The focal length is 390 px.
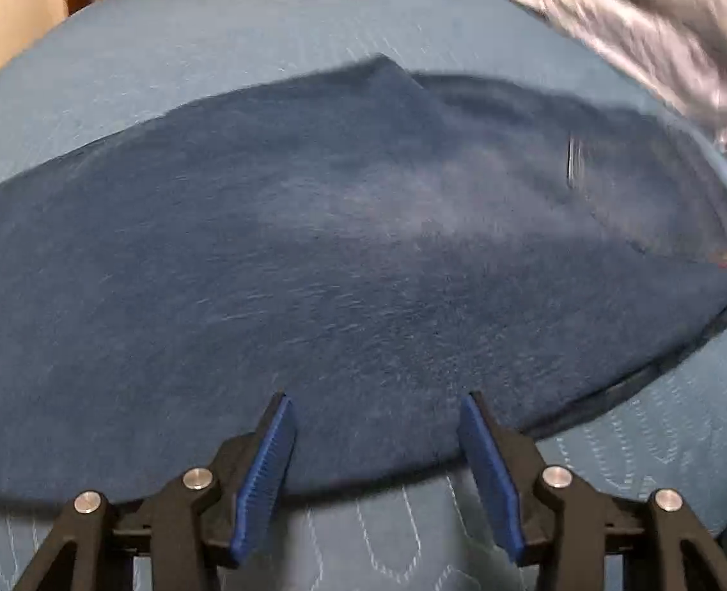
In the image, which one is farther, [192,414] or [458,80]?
[458,80]

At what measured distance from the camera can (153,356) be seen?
145 millimetres

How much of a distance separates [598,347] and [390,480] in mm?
115

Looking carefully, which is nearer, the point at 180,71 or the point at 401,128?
the point at 401,128

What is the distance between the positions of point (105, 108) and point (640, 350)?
56.4 cm

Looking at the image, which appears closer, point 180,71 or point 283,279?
point 283,279

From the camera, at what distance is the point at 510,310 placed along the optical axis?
0.170 metres

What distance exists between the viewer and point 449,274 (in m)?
0.178

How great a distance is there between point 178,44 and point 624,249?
65.9 centimetres

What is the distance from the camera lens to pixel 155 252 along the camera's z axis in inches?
6.98

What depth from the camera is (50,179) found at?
21.1 cm

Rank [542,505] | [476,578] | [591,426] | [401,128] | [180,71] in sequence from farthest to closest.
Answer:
[180,71], [401,128], [591,426], [476,578], [542,505]

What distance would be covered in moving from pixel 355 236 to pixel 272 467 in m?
0.121

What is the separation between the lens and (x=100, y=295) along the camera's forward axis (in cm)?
16.1

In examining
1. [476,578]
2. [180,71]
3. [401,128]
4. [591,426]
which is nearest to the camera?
[476,578]

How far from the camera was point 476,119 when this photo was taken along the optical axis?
272 millimetres

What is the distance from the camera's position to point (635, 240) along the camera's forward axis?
8.70 inches

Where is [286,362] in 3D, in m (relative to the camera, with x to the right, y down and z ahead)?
(-0.030, 0.026, 0.149)

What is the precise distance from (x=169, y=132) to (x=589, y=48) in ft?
2.689

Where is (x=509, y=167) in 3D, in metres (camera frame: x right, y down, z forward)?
(0.097, -0.086, 0.240)

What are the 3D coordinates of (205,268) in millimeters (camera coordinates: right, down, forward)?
(-74, -13, 173)

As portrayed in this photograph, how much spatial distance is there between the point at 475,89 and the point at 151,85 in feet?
1.282

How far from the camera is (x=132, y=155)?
226mm
